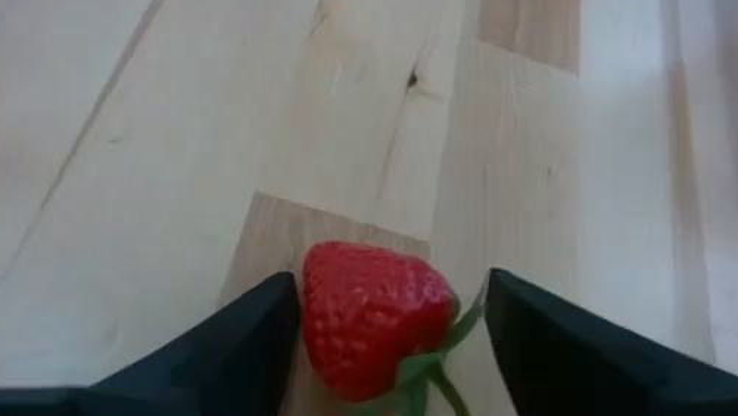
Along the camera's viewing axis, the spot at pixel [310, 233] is eleven centimetres out.
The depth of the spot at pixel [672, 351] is seven centimetres.
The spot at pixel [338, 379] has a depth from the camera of eight centimetres.
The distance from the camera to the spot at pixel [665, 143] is fifteen centimetres.
